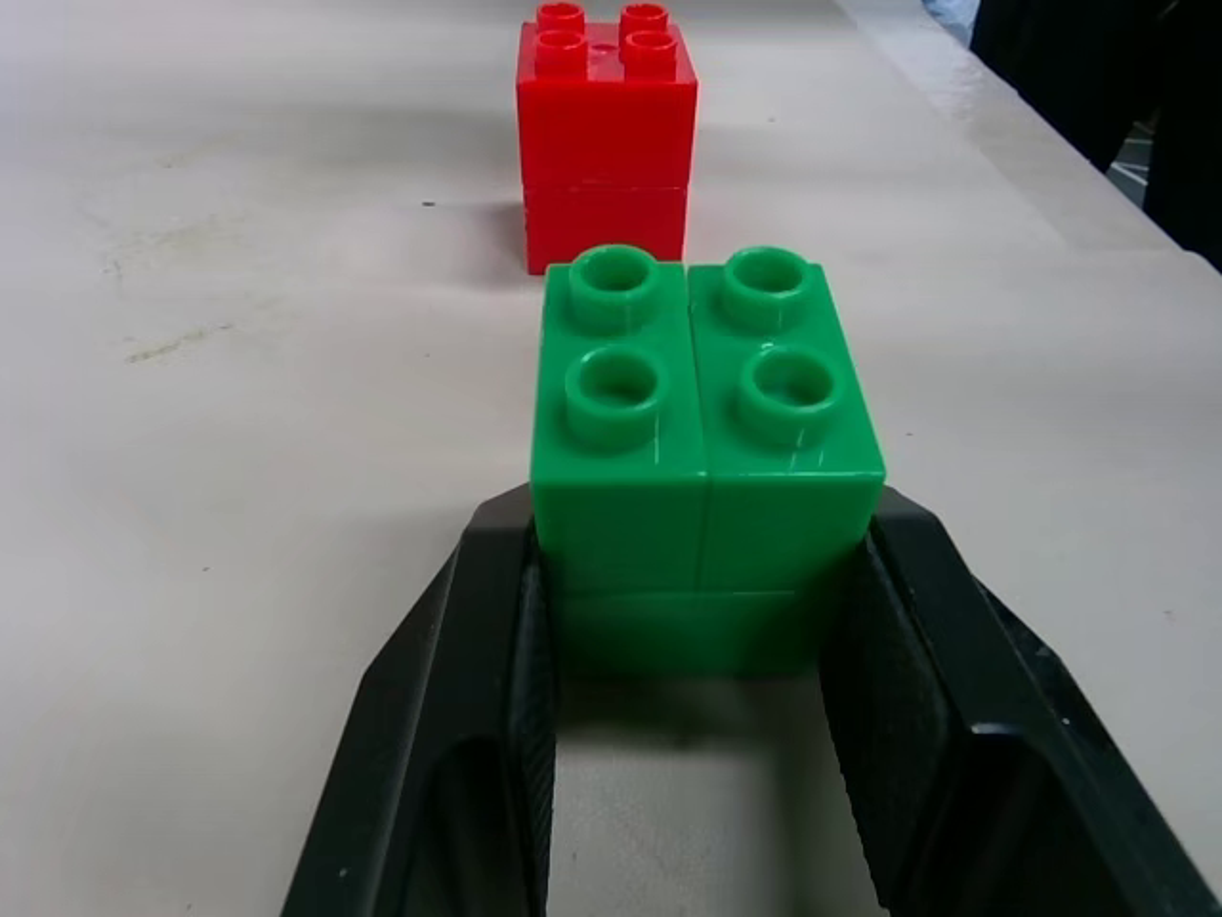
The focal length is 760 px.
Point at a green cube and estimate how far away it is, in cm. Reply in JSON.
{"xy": [617, 463], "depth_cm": 7.1}
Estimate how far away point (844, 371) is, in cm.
7.9
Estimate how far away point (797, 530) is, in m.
0.07
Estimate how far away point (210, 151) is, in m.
0.18
